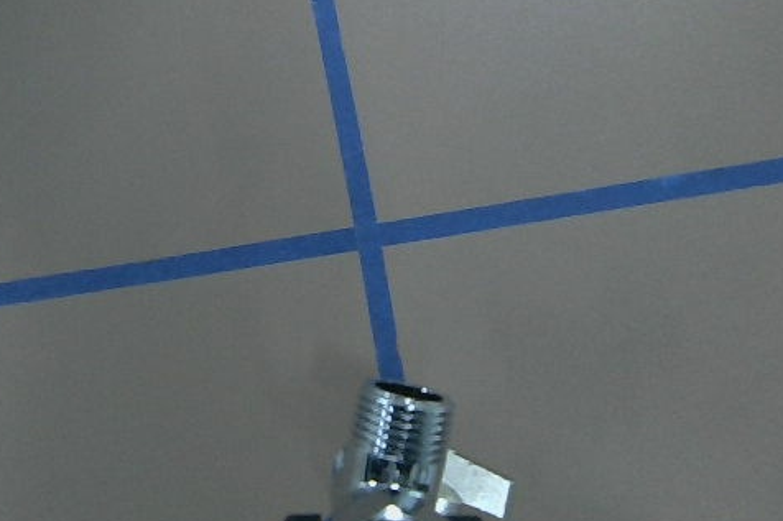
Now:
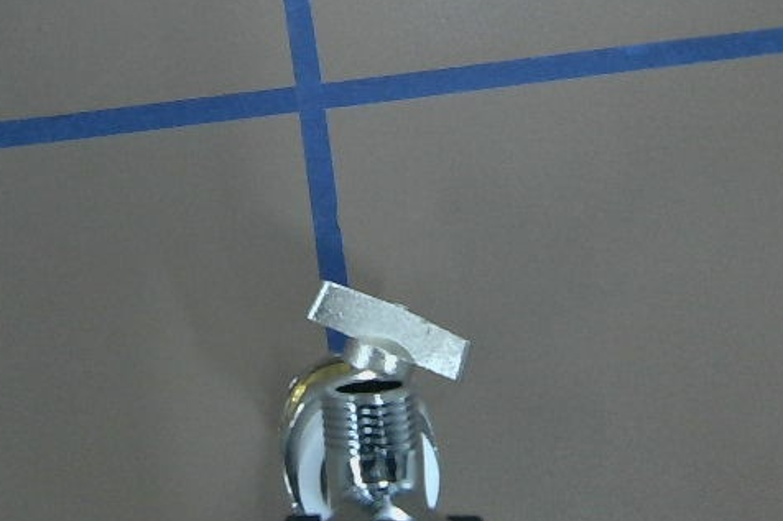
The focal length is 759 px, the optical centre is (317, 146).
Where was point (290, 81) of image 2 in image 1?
[349, 222]
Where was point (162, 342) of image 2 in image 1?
[246, 461]
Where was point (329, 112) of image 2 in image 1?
[385, 249]
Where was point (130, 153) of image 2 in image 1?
[212, 292]
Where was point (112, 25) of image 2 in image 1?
[193, 178]
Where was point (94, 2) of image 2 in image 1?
[177, 158]
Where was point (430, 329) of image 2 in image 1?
[476, 469]
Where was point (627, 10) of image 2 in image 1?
[661, 143]
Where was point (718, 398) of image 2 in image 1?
[763, 513]
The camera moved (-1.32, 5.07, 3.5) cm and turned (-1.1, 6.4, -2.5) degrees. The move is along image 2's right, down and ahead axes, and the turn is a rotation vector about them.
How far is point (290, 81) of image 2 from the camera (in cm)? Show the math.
Same point in image 1: (349, 222)
Lens distortion: small
With the camera's turn undone = (349, 222) rotated by (1.1, -6.4, 2.5) degrees = (261, 207)
Parallax in y = 207 - 81 = 126 px
Pixels from centre = 207 - 146 = 61 px
Depth = (focal length * move down - pixels from centre * move ahead) / parallax = (759 * 5.07 - 61 * 3.5) / 126 = (3848.13 - 213.5) / 126 = 3634.63 / 126 = 28.8 cm
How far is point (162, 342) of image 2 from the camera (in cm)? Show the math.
Same point in image 1: (246, 461)
Lens distortion: small
With the camera's turn undone = (246, 461) rotated by (1.1, -6.4, 2.5) degrees = (147, 444)
Parallax in y = 444 - 342 = 102 px
Pixels from centre = 444 - 146 = 298 px
Depth = (focal length * move down - pixels from centre * move ahead) / parallax = (759 * 5.07 - 298 * 3.5) / 102 = (3848.13 - 1043) / 102 = 2805.13 / 102 = 27.5 cm
